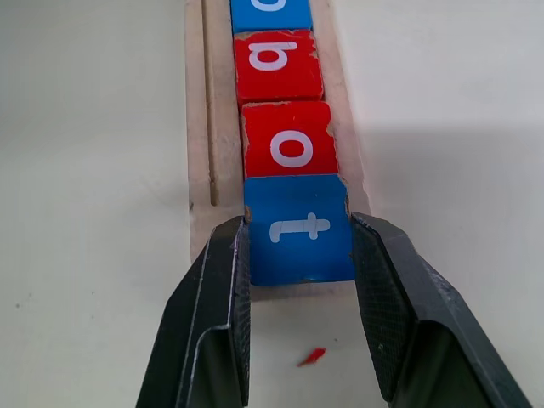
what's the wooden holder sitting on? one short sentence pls The wooden holder is sitting on a white surface.
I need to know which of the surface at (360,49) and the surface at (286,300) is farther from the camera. the surface at (360,49)
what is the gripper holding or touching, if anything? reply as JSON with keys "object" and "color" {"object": "block", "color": "blue"}
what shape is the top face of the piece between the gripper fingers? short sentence Its top face is roughly square.
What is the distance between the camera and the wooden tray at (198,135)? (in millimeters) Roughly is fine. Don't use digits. one hundred twenty millimetres
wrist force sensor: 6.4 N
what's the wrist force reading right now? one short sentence The wrist force sensor reads 6.4 N.
